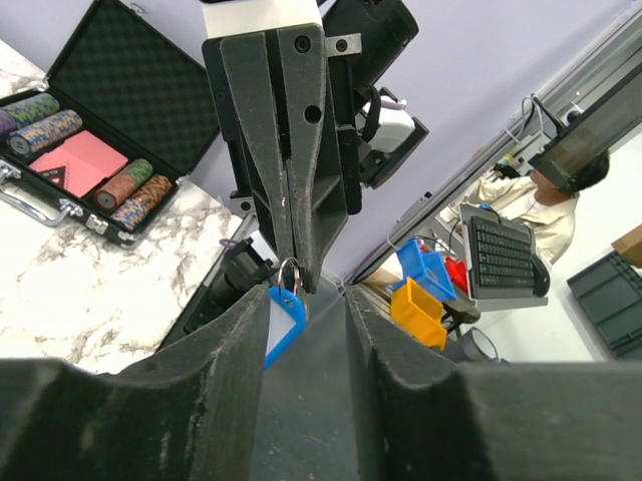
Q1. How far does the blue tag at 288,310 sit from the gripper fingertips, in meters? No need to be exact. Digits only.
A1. 0.01

